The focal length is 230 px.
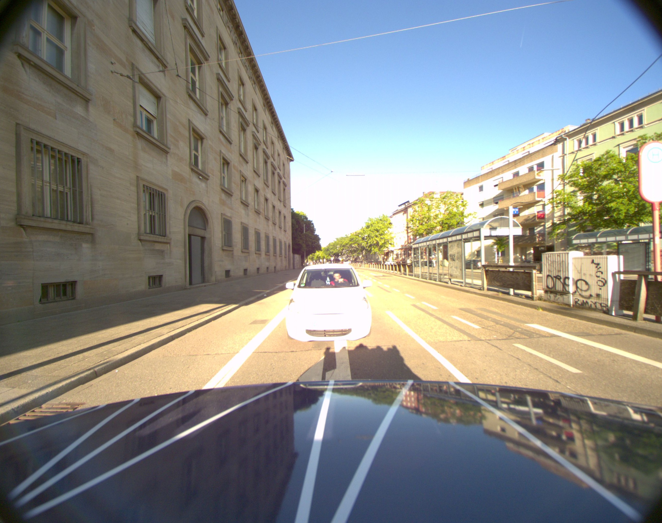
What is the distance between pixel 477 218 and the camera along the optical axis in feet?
132

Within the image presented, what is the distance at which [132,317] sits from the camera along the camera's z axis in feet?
22.0

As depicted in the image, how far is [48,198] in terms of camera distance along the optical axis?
20.9 feet

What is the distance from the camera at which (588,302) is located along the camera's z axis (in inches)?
222

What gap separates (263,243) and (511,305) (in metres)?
21.9

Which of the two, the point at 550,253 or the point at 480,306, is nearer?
the point at 480,306

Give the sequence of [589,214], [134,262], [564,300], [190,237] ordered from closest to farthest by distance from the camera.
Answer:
1. [564,300]
2. [134,262]
3. [190,237]
4. [589,214]

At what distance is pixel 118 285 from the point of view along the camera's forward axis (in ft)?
26.4

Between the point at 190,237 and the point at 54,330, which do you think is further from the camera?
the point at 190,237

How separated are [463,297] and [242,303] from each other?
8.88 m

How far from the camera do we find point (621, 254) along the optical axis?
14.3 metres

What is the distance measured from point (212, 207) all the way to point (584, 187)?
31.2m

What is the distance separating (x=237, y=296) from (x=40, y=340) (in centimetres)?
626

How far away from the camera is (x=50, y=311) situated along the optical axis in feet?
20.0

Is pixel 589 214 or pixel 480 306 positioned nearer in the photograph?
pixel 480 306

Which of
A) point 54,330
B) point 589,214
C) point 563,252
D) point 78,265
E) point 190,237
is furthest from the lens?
point 563,252

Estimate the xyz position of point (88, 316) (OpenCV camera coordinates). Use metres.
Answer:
(-7.03, 1.51, 6.70)

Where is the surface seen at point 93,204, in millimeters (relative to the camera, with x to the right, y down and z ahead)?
(-7453, -1852, 7248)

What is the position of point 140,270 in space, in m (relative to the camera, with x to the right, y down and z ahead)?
(-7.40, 0.24, 8.97)

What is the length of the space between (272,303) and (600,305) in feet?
32.0

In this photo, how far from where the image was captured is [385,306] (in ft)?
27.1

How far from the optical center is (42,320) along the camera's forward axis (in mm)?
5909

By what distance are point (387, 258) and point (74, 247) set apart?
73160 millimetres
